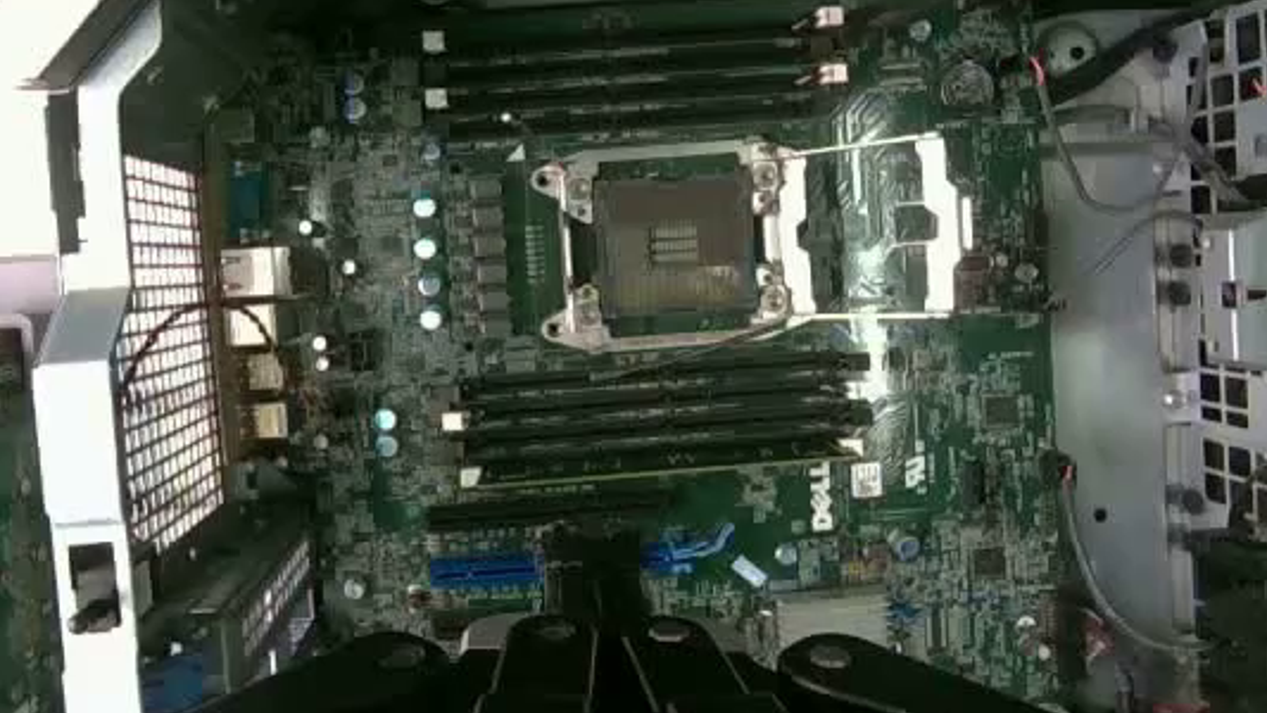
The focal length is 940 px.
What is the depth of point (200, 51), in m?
0.252
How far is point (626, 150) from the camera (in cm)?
35.1
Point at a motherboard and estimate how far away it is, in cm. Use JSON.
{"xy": [683, 274], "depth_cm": 35.1}
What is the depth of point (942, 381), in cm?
35.6
